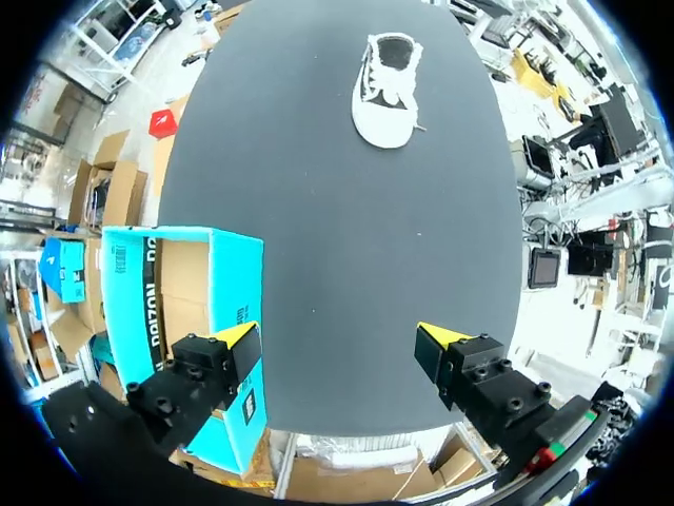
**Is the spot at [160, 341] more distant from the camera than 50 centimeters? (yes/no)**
No

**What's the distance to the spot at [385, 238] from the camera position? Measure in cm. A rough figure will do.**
Roughly 32 centimeters from the viewpoint.

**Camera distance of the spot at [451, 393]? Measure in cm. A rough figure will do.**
Looks like 7 centimeters.

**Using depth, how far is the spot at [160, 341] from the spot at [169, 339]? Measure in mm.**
Roughly 26 millimeters.

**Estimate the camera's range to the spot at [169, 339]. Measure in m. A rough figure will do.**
I'd say 0.31 meters.

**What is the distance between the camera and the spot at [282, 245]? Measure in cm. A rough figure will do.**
Around 32 centimeters.

